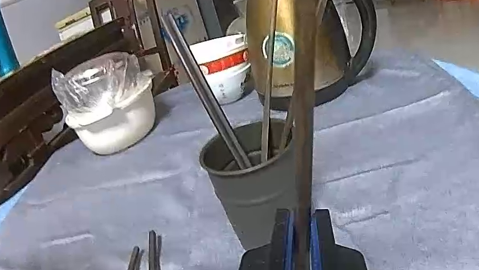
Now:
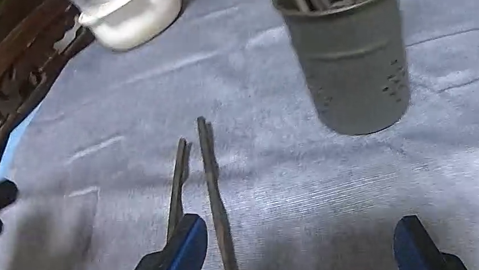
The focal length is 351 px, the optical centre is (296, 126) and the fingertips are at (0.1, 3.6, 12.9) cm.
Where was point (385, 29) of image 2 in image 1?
[279, 184]
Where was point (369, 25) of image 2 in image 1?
[265, 182]
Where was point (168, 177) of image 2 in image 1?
out of view
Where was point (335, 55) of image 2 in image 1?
[241, 202]
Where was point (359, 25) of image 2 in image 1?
[257, 182]
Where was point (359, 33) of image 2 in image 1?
[257, 188]
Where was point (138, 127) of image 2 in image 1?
[105, 228]
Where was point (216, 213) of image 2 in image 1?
out of view
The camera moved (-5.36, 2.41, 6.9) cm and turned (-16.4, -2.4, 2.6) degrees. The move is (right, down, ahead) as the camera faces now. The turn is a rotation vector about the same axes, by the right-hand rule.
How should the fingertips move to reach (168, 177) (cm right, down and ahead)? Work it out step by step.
Match in image 1: out of view, so can't triangulate
Depth ≈ 27.3 cm
Right of the camera ≈ -10.5 cm
Down from the camera ≈ 4.2 cm
From the fingertips = (right, down, depth) − fingertips = (-10.5, 4.2, 27.3) − (0.1, 3.6, 12.9) = (-10.6, 0.6, 14.4) cm
Between the fingers? no
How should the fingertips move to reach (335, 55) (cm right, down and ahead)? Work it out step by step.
Match in image 1: (241, 202)
Lens distortion: small
With the camera's turn undone = (241, 202) rotated by (16.4, 2.4, -2.6) degrees = (258, 102)
Disparity in x = 258 − 335 = -77 px
Pixels from centre = 258 − 296 = -38 px
Depth = (focal length × move right − pixels from centre × move ahead) / disparity = (351 × (-5.36) − (-38) × 6.9) / (-77) = (-1881.36 − (-262.2)) / (-77) = -1619.16 / (-77) = 21.0 cm
Right of the camera = (x − centre x) × depth / focal length = (335 − 296) × 21.0 / 351 = 2.3 cm
Down from the camera = (y − centre y) × depth / focal length = (55 − 126) × 21.0 / 351 = -4.2 cm
From the fingertips = (right, down, depth) − fingertips = (2.3, -4.2, 21.0) − (0.1, 3.6, 12.9) = (2.2, -7.8, 8.1) cm
Between the fingers? no
